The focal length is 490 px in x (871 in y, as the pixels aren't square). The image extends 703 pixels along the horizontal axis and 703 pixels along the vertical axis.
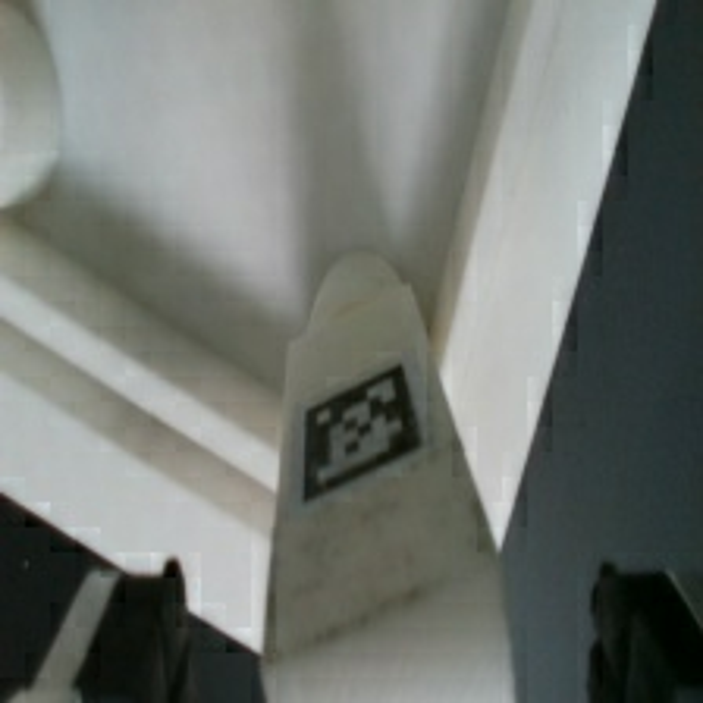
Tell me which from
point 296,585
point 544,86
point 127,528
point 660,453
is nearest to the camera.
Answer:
point 296,585

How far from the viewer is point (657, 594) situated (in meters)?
0.076

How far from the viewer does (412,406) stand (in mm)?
86

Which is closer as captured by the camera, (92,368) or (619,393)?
(92,368)

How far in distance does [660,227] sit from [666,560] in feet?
0.209

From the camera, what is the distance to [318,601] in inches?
2.55

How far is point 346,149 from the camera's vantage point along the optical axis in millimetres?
147

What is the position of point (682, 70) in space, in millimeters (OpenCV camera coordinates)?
(95, -45, 144)

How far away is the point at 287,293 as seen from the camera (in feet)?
0.504

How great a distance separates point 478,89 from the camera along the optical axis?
143 millimetres

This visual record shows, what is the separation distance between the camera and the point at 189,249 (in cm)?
15.3

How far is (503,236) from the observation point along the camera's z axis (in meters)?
0.125

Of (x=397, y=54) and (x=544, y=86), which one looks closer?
(x=544, y=86)

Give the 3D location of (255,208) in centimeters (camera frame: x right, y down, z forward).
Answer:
(-3.1, -2.3, 15.1)

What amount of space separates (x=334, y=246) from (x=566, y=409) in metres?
0.080

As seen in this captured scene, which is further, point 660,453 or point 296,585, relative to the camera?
point 660,453

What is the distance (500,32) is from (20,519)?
0.180 metres

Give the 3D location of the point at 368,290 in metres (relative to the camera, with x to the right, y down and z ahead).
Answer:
(0.003, -0.009, 0.135)

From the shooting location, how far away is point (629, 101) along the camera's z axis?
14.6 cm

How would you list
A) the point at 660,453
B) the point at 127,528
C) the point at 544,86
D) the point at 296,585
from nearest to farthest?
the point at 296,585 < the point at 544,86 < the point at 127,528 < the point at 660,453

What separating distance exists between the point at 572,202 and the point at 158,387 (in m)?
0.111

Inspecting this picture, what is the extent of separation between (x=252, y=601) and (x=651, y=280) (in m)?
0.132

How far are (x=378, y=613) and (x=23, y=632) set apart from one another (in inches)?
6.87
